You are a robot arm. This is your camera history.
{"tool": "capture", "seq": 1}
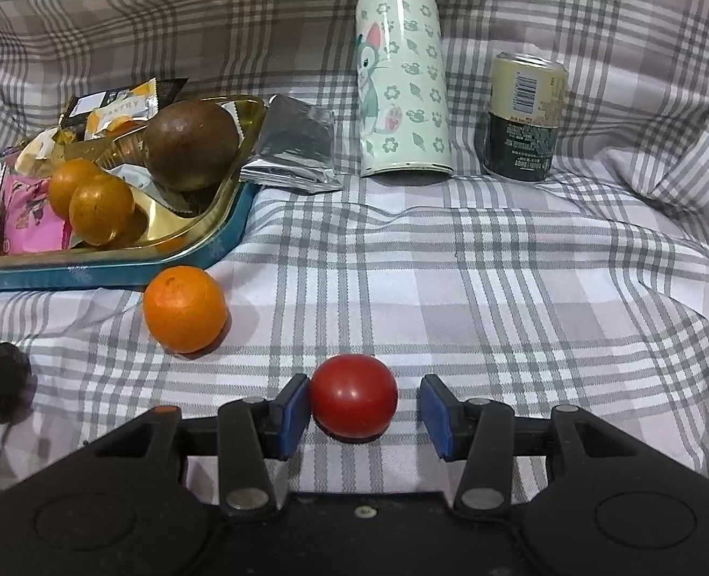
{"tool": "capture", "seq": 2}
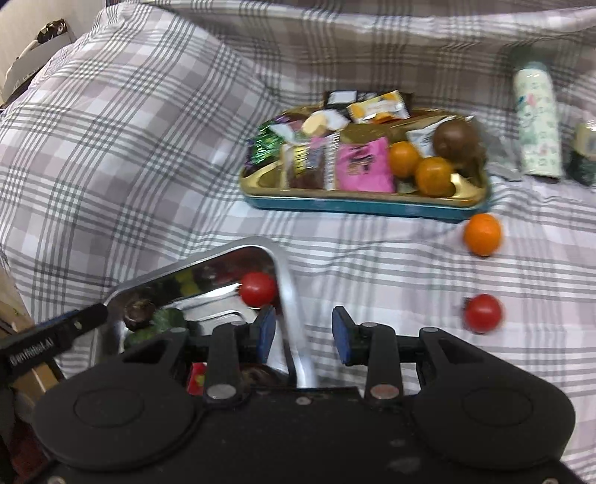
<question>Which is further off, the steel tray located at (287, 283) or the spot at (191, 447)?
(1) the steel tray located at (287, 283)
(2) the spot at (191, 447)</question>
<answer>1</answer>
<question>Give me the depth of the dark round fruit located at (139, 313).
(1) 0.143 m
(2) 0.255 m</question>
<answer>2</answer>
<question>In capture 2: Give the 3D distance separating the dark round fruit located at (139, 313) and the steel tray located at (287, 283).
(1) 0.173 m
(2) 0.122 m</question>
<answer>1</answer>
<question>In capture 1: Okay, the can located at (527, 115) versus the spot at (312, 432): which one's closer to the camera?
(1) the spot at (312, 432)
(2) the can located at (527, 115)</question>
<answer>1</answer>
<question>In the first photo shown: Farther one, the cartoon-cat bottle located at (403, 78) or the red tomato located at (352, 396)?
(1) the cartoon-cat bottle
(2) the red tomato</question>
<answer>1</answer>
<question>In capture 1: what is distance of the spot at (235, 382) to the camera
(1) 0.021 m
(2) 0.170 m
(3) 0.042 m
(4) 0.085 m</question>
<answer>2</answer>
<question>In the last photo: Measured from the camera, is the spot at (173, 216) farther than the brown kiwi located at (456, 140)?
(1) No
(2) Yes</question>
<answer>2</answer>
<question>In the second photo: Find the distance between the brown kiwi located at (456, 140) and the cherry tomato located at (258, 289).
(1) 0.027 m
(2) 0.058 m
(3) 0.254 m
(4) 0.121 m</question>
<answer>3</answer>
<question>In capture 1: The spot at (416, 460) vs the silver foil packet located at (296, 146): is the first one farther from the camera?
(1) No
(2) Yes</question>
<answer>1</answer>
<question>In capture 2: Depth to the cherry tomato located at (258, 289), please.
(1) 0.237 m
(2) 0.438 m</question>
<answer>1</answer>
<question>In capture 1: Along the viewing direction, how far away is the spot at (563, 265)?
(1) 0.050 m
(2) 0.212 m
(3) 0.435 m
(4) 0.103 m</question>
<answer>2</answer>
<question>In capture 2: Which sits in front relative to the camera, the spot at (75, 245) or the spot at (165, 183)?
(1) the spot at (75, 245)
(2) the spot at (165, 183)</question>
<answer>1</answer>
